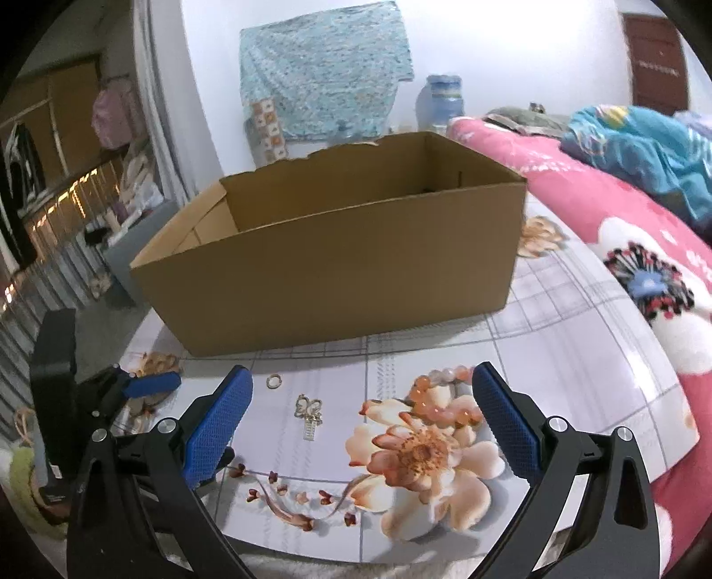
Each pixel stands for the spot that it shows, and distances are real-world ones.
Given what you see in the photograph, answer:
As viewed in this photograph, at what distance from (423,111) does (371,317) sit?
6.973ft

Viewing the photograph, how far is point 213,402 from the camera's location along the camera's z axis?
78 mm

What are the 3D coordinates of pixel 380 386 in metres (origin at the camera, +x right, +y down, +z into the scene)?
(0.012, 0.065, 0.184)

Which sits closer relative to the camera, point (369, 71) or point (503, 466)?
point (503, 466)

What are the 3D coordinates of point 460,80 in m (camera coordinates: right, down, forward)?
(0.676, -1.491, 1.400)

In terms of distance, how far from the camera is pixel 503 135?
54.5cm

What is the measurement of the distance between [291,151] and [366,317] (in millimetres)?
2198

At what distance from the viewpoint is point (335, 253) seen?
162 mm

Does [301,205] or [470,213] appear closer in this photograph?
[470,213]

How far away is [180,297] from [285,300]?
0.086 meters

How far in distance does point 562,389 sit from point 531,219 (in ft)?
0.721

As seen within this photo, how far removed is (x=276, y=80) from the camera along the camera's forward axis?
156.8 cm

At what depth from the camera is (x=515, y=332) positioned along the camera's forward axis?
0.627 ft

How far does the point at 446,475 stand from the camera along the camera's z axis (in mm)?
128

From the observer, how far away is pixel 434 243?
16.2 centimetres

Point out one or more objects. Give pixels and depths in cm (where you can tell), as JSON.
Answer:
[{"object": "cardboard box", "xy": [337, 275], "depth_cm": 17.4}, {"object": "gold ring", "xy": [273, 381]}, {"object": "butterfly charm", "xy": [309, 409], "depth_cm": 17.8}, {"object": "bead bracelet", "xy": [445, 401]}]

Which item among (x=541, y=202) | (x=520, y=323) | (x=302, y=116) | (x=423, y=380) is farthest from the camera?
(x=302, y=116)

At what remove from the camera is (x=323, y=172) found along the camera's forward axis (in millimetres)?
331
